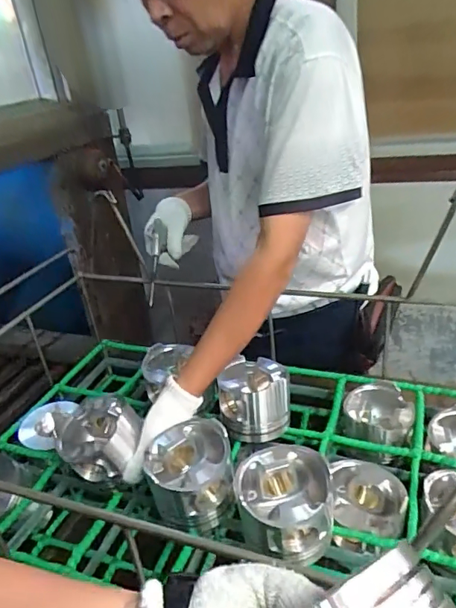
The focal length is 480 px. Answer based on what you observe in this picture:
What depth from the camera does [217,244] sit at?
3.139 ft

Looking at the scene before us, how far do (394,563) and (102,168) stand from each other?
103.1 centimetres

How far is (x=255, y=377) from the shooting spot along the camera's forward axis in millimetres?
780

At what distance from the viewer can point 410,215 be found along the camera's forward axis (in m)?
1.187

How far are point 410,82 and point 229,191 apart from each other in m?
0.540

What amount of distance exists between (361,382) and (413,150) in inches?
22.84

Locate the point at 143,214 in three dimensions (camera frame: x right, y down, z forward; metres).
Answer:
(-0.221, -0.234, 1.243)

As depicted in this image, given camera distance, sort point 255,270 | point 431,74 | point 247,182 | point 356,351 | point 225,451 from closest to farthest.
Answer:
point 225,451 < point 255,270 < point 247,182 < point 356,351 < point 431,74

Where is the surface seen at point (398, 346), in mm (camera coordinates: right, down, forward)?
(502, 124, 1404)

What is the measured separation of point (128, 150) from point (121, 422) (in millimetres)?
934

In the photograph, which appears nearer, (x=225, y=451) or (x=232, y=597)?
(x=232, y=597)

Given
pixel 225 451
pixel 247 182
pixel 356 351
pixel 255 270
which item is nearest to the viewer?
pixel 225 451

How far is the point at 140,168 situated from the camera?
144.5cm

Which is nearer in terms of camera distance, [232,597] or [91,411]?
[232,597]

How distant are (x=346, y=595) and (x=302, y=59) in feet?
1.975

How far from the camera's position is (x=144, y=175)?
145.1 cm

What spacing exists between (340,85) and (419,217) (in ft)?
2.013

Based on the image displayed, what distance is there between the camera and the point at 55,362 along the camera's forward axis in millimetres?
1191

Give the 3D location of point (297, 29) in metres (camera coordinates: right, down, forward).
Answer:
(0.094, -0.370, 0.642)

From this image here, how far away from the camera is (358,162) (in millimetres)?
683

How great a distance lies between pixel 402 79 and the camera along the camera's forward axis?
1.054 m

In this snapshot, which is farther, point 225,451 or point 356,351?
point 356,351

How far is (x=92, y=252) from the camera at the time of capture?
1127mm
